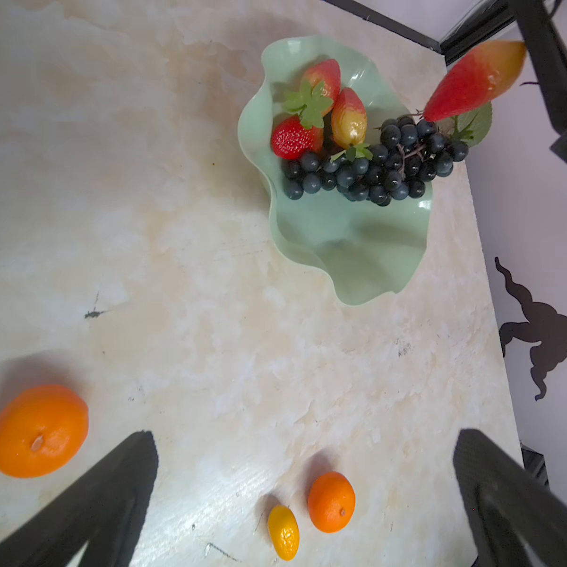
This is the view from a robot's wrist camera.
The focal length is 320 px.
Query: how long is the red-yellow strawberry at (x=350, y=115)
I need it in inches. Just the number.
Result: 2.0
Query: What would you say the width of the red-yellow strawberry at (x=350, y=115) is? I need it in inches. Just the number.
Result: 1.2
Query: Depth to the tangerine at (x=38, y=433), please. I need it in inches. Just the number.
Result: 6.4
